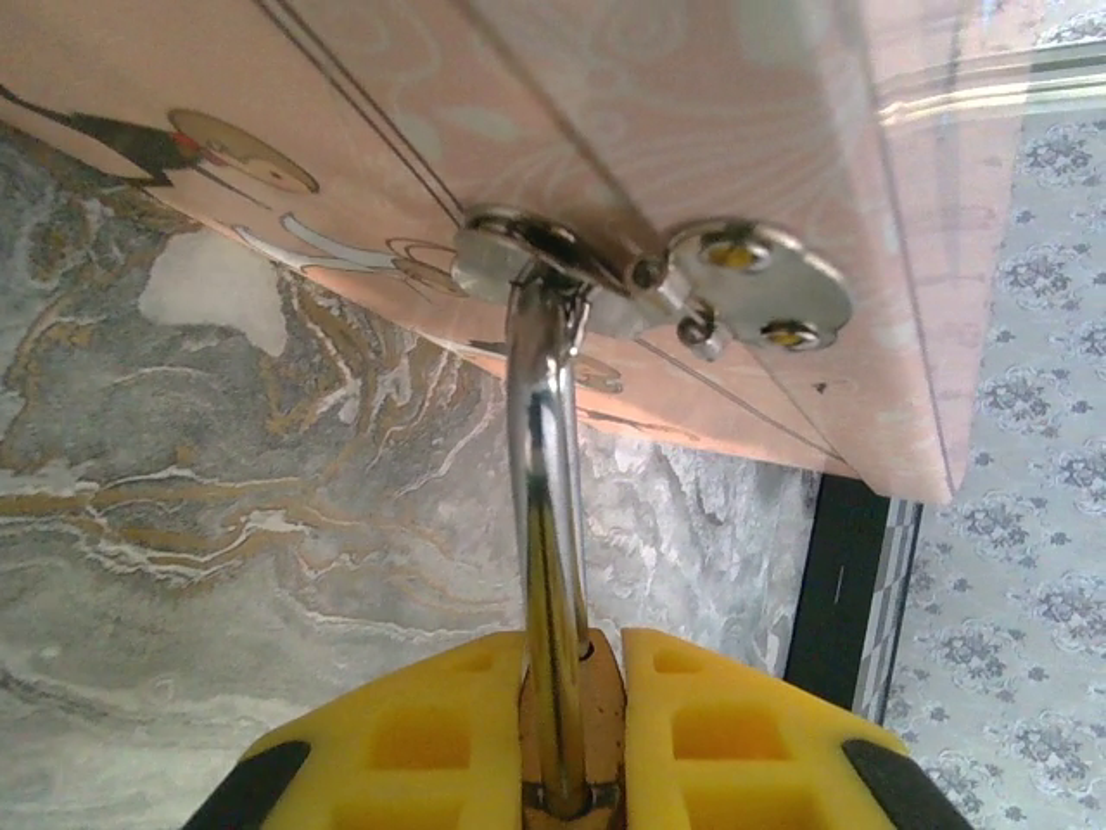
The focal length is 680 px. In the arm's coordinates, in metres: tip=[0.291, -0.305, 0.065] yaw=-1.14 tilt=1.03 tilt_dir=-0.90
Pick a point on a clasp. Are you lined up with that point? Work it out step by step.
Clasp: at (571, 260)
Spot straight below the gripper: (334, 581)
Gap right in the image: about -0.014 m, ignoring height (the point only appears right of the landing spot because of the viewpoint)
Gap up in the image: about 0.055 m
Image right, in the arm's axes = (cos(yaw), sin(yaw)) = (cos(-1.14), sin(-1.14)) = (0.418, -0.909)
Image up, in the arm's axes = (-sin(yaw), cos(yaw)) = (0.909, 0.418)
Move = gap right * image right + gap up * image up = -0.014 * (0.418, -0.909) + 0.055 * (0.909, 0.418) = (0.044, 0.036) m
Goal = tip + move = (0.291, -0.305) + (0.044, 0.036) = (0.335, -0.269) m
Distance to move = sqrt(0.044^2 + 0.036^2) = 0.057 m
Lined up (within 0.02 m)? 0.057 >= 0.02, so no
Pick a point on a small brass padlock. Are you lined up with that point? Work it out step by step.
Small brass padlock: at (597, 735)
Spot straight below the gripper: (334, 581)
Gap right in the image: about -0.017 m, ignoring height (the point only appears right of the landing spot because of the viewpoint)
Gap up in the image: about 0.007 m, ignoring height (the point only appears below the landing spot because of the viewpoint)
Image right, in the arm's axes = (cos(yaw), sin(yaw)) = (cos(-1.14), sin(-1.14)) = (0.418, -0.909)
Image up, in the arm's axes = (-sin(yaw), cos(yaw)) = (0.909, 0.418)
Move = gap right * image right + gap up * image up = -0.017 * (0.418, -0.909) + 0.007 * (0.909, 0.418) = (-0.001, 0.018) m
Goal = tip + move = (0.291, -0.305) + (-0.001, 0.018) = (0.290, -0.287) m
Distance to move = sqrt((-0.001)^2 + 0.018^2) = 0.018 m
Lined up (within 0.02 m)? 0.018 < 0.02, so yes
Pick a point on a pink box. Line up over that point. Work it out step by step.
Pink box: at (726, 121)
Spot straight below the gripper: (334, 581)
Gap right in the image: about -0.026 m, ignoring height (the point only appears right of the landing spot because of the viewpoint)
Gap up in the image: about 0.064 m
Image right, in the arm's axes = (cos(yaw), sin(yaw)) = (cos(-1.14), sin(-1.14)) = (0.418, -0.909)
Image up, in the arm's axes = (-sin(yaw), cos(yaw)) = (0.909, 0.418)
Move = gap right * image right + gap up * image up = -0.026 * (0.418, -0.909) + 0.064 * (0.909, 0.418) = (0.047, 0.050) m
Goal = tip + move = (0.291, -0.305) + (0.047, 0.050) = (0.338, -0.255) m
Distance to move = sqrt(0.047^2 + 0.050^2) = 0.069 m
Lined up before the move (within 0.02 m)? 0.069 >= 0.02, so no
